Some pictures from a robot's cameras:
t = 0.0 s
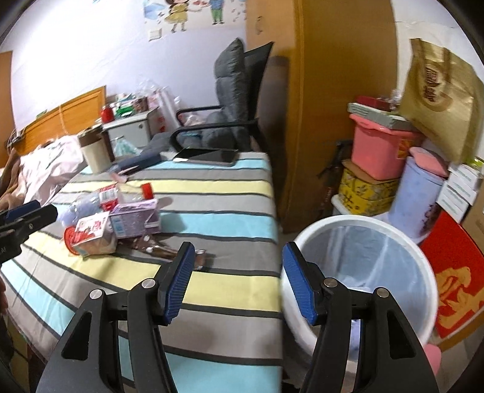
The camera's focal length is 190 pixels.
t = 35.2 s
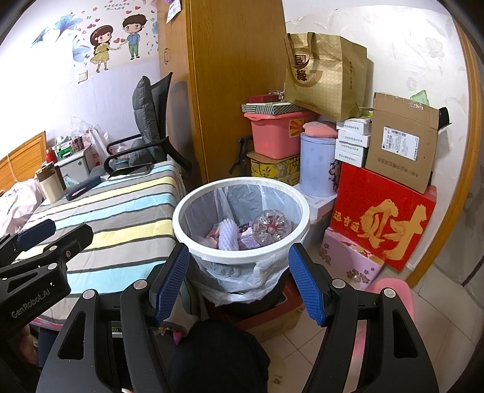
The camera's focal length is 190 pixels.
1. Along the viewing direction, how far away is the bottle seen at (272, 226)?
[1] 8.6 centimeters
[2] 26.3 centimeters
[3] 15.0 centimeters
2
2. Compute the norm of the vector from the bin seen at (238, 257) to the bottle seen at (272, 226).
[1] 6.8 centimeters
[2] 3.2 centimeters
1
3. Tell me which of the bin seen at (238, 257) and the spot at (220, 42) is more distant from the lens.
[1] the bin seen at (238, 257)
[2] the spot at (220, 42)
2
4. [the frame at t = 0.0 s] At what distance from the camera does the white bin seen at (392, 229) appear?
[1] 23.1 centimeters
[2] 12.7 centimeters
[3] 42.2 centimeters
1
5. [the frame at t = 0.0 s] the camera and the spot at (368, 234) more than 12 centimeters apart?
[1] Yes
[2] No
1
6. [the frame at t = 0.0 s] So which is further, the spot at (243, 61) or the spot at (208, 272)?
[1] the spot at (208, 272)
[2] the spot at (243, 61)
2
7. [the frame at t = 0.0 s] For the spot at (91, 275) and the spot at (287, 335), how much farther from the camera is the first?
2.9 centimeters.
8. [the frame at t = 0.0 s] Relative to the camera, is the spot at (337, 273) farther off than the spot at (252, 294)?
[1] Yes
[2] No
1
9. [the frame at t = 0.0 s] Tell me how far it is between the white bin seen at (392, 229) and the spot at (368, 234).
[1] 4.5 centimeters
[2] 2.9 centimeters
1
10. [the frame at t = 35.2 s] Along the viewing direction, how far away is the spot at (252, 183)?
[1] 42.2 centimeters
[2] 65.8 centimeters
1
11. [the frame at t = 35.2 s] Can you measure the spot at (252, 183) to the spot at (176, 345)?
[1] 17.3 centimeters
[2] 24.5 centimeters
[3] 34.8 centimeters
3
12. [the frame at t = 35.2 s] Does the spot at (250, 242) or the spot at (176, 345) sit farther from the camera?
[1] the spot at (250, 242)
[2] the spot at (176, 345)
1
